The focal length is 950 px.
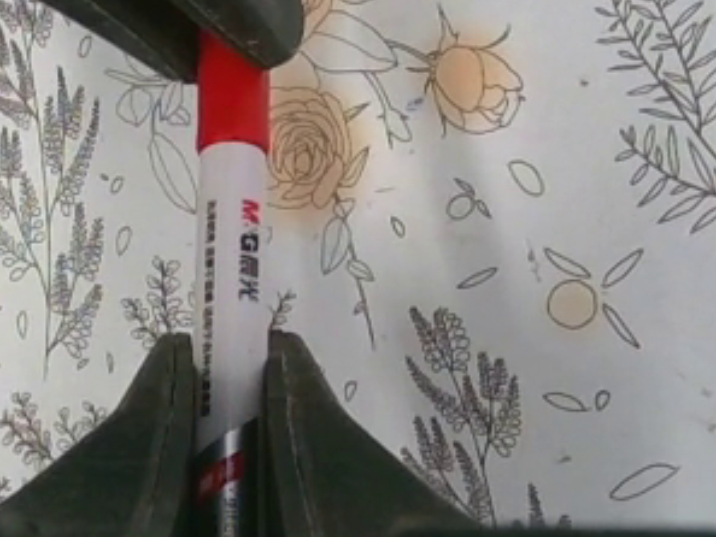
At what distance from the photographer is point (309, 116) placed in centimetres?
20.1

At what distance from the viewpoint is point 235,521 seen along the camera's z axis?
10.4 centimetres

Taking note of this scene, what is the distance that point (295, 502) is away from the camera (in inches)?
3.15

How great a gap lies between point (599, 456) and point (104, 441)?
0.119m

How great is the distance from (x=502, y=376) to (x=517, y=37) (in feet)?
0.217

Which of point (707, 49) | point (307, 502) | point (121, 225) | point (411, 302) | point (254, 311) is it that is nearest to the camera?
point (307, 502)

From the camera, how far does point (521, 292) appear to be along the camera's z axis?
7.44 inches

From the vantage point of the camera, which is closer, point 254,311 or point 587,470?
point 254,311

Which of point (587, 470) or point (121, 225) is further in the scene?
point (121, 225)

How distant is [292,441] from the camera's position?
9.4 cm

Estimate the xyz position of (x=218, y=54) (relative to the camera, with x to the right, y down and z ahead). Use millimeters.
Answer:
(-21, -33, 141)

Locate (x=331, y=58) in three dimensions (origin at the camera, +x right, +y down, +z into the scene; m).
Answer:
(-0.006, -0.044, 0.199)

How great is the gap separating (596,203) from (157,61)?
8.9cm

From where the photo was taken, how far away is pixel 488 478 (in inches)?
7.61

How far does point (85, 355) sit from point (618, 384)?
0.120 m

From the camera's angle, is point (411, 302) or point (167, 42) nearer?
point (167, 42)

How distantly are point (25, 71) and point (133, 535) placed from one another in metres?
0.184

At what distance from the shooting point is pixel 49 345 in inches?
8.94

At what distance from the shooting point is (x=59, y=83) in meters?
0.222

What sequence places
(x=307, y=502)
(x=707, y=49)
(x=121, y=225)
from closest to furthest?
1. (x=307, y=502)
2. (x=707, y=49)
3. (x=121, y=225)

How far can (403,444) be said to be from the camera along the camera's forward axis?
199mm

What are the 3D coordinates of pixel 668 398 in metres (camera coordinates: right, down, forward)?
(0.056, 0.024, 0.181)

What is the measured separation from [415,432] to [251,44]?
0.096 m
